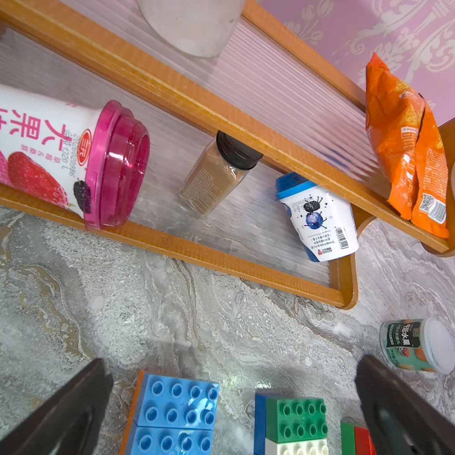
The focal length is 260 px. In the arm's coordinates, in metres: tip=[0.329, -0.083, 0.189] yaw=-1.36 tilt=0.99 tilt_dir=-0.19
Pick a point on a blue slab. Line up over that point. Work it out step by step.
Blue slab: pixel (176, 406)
Where the gripper would land: (135, 353)
Error right in the image ≈ 0.028 m
Error up in the image ≈ -0.036 m
Image right, in the arm's axes = (cos(yaw), sin(yaw)) = (cos(-1.36), sin(-1.36)) = (0.209, -0.978)
Image up, in the arm's axes = (-sin(yaw), cos(yaw)) = (0.978, 0.209)
Move = error right * image right + error up * image up = 0.028 * (0.209, -0.978) + (-0.036) * (0.978, 0.209) = (-0.029, -0.035) m
New position = tip + move = (0.329, -0.083) + (-0.029, -0.035) = (0.300, -0.118) m
Distance to move = sqrt((-0.029)^2 + (-0.035)^2) = 0.045 m
Lined up to begin with (within 0.02 m)? 0.045 >= 0.02, so no
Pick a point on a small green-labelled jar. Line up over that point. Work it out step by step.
Small green-labelled jar: pixel (417, 347)
Where the gripper would land: (135, 353)
Error right in the image ≈ 0.366 m
Error up in the image ≈ 0.000 m
Image right, in the arm's axes = (cos(yaw), sin(yaw)) = (cos(-1.36), sin(-1.36)) = (0.209, -0.978)
Image up, in the arm's axes = (-sin(yaw), cos(yaw)) = (0.978, 0.209)
Move = error right * image right + error up * image up = 0.366 * (0.209, -0.978) + 0.000 * (0.978, 0.209) = (0.076, -0.358) m
New position = tip + move = (0.329, -0.083) + (0.076, -0.358) = (0.405, -0.441) m
Distance to move = sqrt(0.076^2 + (-0.358)^2) = 0.366 m
Lined up to begin with (within 0.02 m)? 0.366 >= 0.02, so no
